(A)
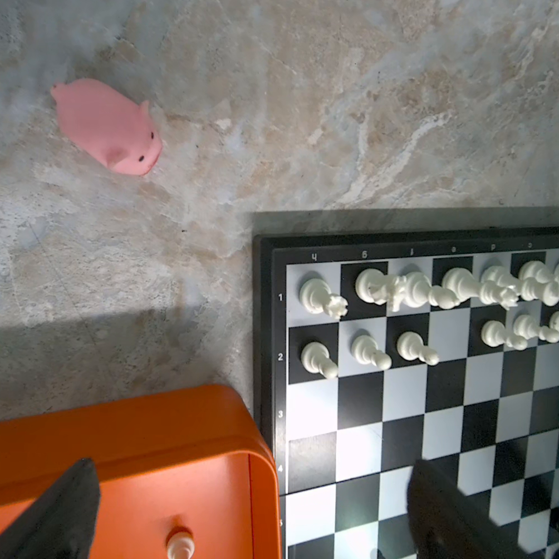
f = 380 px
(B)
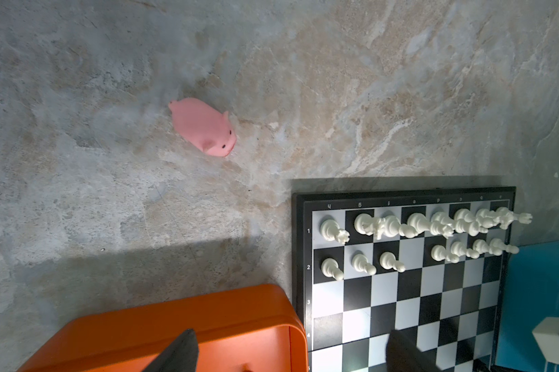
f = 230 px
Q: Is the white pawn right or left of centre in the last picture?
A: right
